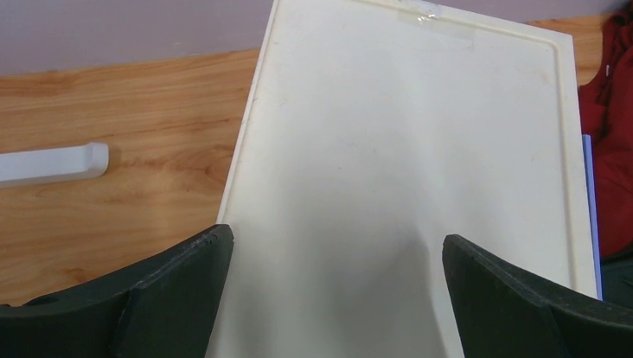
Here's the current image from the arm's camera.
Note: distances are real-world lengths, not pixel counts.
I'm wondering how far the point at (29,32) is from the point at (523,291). 48 centimeters
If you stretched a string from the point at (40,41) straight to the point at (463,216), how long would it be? 45 centimeters
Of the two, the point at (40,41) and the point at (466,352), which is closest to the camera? the point at (466,352)
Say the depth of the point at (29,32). 39 centimeters
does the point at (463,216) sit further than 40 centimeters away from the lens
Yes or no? no
